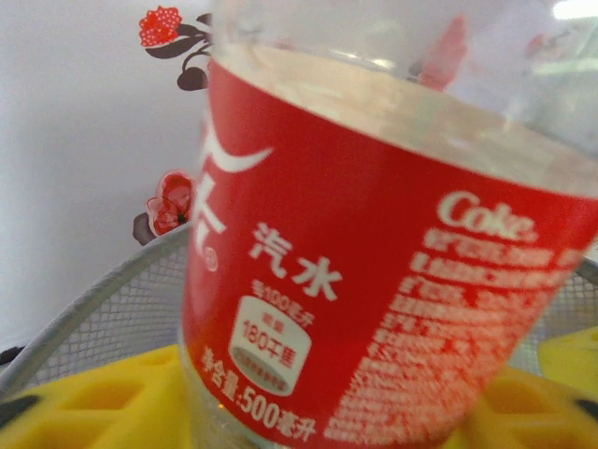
Let me know the depth of the surface at (80, 145).
=> 28.1 cm from the camera.
From the camera's point of view, is the surface at (1, 358) more than 18 cm away? True or false?
=> true
How far off is the surface at (561, 402) from the surface at (450, 427)?
=> Straight line: 2.0 cm.
What's the camera depth reading for the surface at (71, 195)?
=> Depth: 30.4 cm.
Taking depth into account, what's the distance between the surface at (80, 145) and the surface at (71, 195)?
=> Around 4.9 cm.
